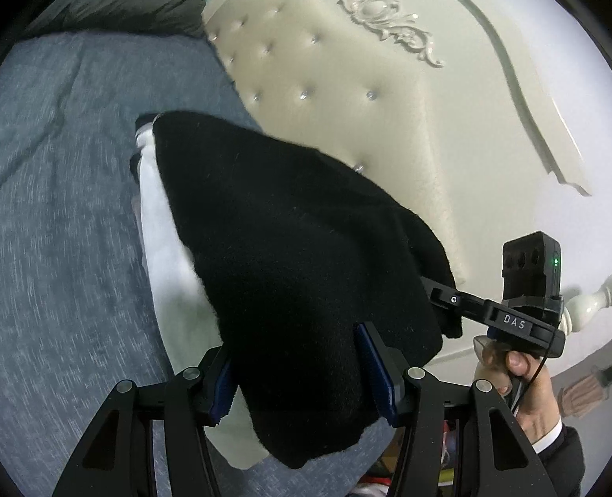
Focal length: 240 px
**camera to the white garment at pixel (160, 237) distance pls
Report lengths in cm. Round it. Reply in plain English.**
The distance from the camera to the white garment at pixel (160, 237) is 17 centimetres.

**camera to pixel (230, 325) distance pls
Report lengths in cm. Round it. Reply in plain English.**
The distance from the camera to pixel (230, 325) is 10 centimetres.

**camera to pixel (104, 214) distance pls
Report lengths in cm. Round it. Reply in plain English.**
The distance from the camera to pixel (104, 214) is 22 centimetres.

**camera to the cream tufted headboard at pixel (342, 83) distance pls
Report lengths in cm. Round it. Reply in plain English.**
The distance from the camera to the cream tufted headboard at pixel (342, 83) is 37 centimetres.

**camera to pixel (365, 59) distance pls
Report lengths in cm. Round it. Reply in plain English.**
The distance from the camera to pixel (365, 59) is 33 centimetres.

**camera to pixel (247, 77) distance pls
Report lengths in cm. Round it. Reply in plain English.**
The distance from the camera to pixel (247, 77) is 48 centimetres.

